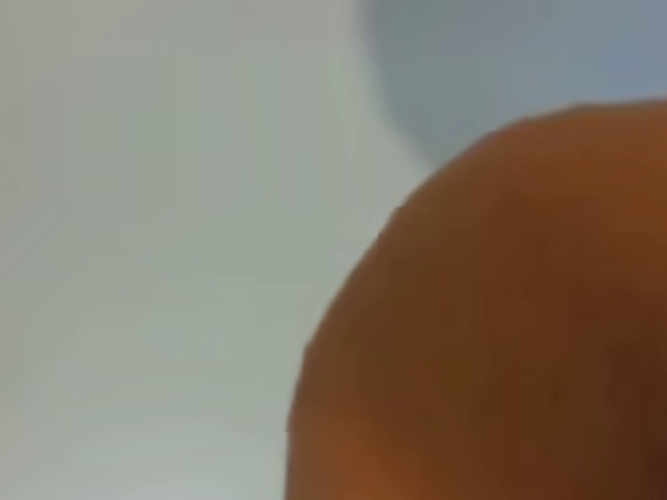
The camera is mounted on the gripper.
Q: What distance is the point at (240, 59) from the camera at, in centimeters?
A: 22.3 centimeters
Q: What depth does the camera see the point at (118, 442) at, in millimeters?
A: 233 millimeters
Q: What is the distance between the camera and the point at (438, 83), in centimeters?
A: 22.5 centimeters
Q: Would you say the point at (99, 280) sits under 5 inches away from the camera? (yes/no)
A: no
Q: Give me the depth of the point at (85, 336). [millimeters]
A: 230 millimeters
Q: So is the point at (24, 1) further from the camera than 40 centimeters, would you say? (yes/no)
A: no
